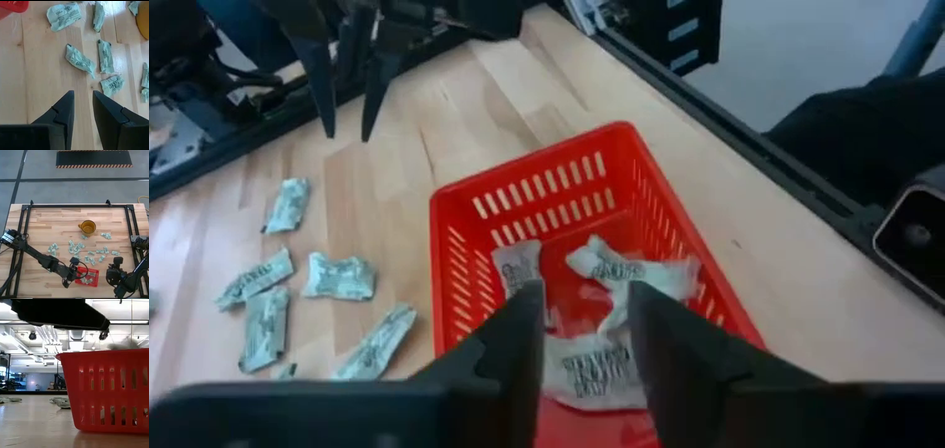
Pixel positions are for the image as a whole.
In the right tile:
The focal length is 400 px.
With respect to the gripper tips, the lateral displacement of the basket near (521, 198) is 3 cm left.
